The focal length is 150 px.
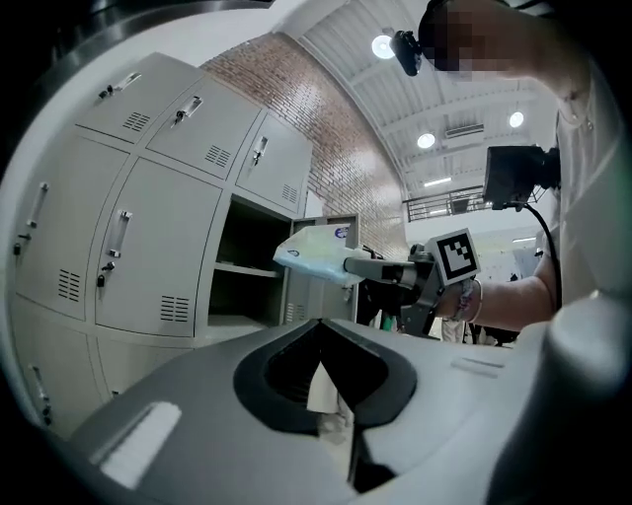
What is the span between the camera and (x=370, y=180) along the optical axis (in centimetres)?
240.8

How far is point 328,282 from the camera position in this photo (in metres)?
0.468

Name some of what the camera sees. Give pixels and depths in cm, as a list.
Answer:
- open locker [253,272]: 47.5 cm
- pack [313,252]: 26.0 cm

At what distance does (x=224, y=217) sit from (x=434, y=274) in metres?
0.489

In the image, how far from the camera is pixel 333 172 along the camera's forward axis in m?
1.576

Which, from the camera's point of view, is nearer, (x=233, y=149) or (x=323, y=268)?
(x=323, y=268)

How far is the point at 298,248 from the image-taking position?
0.268 metres

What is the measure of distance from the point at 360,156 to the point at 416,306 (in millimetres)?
2734

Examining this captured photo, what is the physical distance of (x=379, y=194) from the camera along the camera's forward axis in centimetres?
266.5

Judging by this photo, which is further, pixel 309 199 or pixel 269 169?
pixel 309 199

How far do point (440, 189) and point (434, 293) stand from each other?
245.32 inches

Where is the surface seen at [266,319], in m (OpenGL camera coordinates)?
(-0.217, -0.294, -0.588)

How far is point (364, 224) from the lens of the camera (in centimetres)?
204.6

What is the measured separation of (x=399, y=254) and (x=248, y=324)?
3717mm

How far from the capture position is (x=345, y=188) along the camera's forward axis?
173.0 cm

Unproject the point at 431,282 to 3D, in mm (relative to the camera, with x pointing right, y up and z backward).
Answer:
(144, -40, -159)

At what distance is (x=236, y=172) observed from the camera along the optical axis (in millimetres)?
412

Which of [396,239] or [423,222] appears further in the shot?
[423,222]
